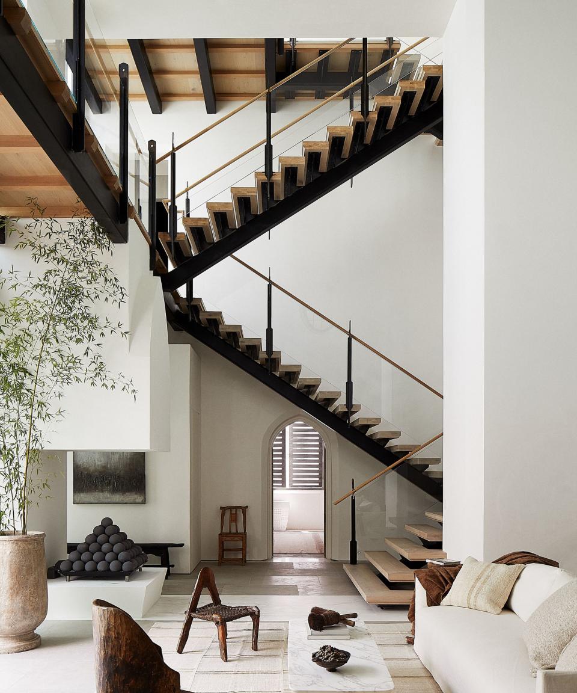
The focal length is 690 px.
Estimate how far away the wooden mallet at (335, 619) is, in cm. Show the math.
Opposite edges: (307, 617), (355, 624)
True span ≈ 30.2 cm
Apparent span = √((355 - 307)² + (624 - 617)²) = 49 px
Depth = focal length · true span / apparent span = 690 · 30.2 / 49 = 425.3 cm
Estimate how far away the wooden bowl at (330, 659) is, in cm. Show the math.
Opposite edges: (311, 660), (350, 654)
True span ≈ 20.6 cm
Apparent span = √((350 - 311)² + (660 - 654)²) = 39 px
Depth = focal length · true span / apparent span = 690 · 20.6 / 39 = 364.5 cm
